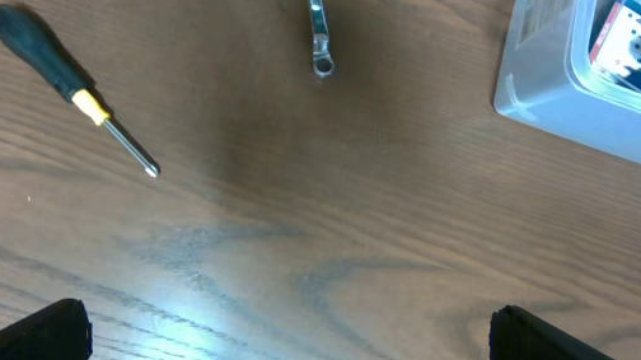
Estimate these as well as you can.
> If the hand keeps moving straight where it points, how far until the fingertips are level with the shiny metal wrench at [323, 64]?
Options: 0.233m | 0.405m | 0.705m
0.233m
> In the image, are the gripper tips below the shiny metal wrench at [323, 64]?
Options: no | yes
yes
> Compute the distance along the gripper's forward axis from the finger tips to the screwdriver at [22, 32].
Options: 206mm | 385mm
206mm
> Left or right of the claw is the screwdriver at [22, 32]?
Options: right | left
left
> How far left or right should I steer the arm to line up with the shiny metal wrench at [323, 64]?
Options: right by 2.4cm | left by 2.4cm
right by 2.4cm
